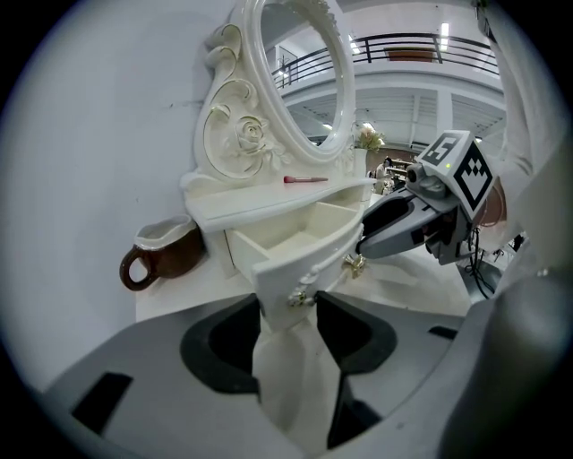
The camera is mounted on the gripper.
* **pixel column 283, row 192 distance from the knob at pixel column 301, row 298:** 15.3 centimeters
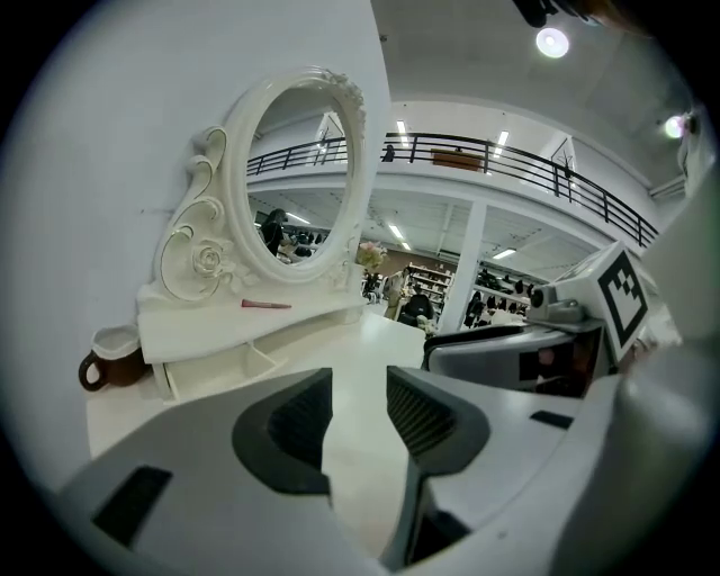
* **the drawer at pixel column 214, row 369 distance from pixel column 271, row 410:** 26.0 centimeters
